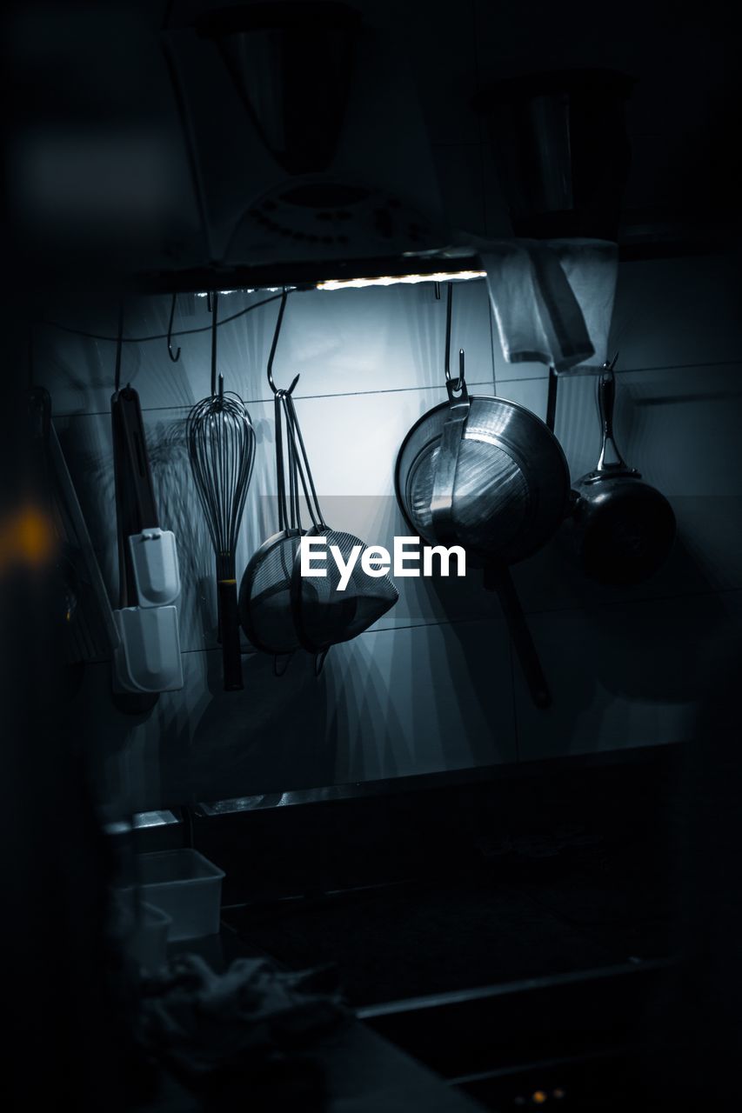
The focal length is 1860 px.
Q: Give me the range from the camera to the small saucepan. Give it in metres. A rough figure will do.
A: 2.5
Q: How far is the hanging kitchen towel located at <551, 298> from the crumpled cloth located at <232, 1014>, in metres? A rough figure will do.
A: 0.9
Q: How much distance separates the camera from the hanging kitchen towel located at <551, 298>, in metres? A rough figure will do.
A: 2.1
